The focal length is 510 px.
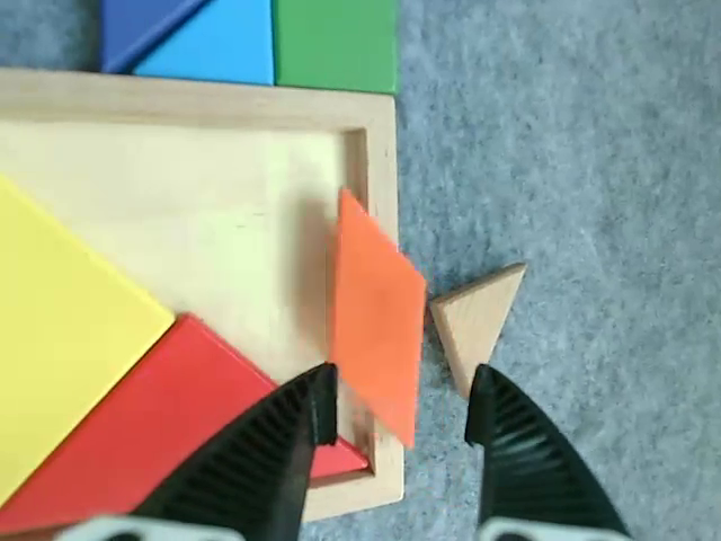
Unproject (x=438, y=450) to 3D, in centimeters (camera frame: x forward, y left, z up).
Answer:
(16.7, -2.1, -5.9)

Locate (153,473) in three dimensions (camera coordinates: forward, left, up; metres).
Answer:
(0.127, 0.055, -0.050)

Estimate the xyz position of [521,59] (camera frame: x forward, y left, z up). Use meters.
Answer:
(0.164, -0.047, 0.068)

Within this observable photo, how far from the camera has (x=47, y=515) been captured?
0.394ft

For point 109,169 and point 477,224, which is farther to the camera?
point 477,224

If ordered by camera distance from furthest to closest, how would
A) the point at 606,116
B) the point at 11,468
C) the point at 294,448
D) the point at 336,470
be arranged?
the point at 606,116
the point at 336,470
the point at 11,468
the point at 294,448

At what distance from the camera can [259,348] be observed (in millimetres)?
141

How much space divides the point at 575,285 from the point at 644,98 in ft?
0.237

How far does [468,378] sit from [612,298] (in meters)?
0.070

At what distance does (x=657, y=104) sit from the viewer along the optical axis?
0.186m

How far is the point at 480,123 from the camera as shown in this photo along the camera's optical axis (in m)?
0.161

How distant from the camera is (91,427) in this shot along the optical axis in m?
0.121

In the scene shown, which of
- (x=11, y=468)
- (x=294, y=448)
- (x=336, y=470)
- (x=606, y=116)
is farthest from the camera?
(x=606, y=116)

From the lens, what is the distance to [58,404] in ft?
0.388

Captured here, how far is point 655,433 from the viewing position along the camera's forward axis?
0.202 meters

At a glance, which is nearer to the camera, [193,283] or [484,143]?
[193,283]

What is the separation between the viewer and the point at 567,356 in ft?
0.598

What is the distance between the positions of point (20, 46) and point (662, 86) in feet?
0.657

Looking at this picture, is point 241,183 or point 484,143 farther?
point 484,143

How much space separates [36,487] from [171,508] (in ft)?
0.214

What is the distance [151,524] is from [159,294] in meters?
0.070

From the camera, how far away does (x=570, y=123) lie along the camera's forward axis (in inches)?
6.82

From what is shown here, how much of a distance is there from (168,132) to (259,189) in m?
0.026
